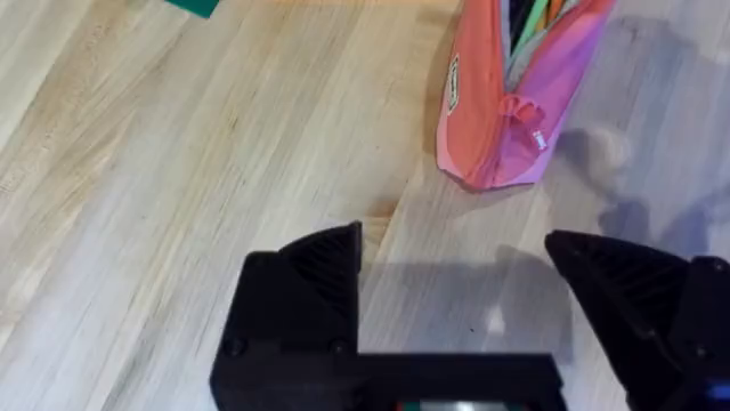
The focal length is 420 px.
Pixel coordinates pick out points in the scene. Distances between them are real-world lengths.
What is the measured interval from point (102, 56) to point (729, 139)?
504mm

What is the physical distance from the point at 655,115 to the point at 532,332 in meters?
0.19

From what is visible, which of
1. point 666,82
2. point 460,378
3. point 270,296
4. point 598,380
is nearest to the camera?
point 460,378

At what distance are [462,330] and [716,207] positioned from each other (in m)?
0.20

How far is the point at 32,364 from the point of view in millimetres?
304

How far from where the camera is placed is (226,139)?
13.08 inches

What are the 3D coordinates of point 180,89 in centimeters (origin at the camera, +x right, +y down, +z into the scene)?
(-15.0, -10.0, 34.4)

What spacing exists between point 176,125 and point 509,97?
10.07 inches

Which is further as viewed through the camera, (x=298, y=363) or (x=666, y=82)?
(x=666, y=82)

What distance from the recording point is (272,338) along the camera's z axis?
0.11m

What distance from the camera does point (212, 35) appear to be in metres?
0.35

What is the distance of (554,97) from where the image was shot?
0.806ft

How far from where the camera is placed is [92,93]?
34.9 cm

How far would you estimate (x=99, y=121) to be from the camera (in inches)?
13.52

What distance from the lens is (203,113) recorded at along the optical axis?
33.9 cm

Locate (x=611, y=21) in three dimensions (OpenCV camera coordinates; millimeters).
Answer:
(201, -151, 333)

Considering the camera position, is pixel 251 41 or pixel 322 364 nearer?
pixel 322 364
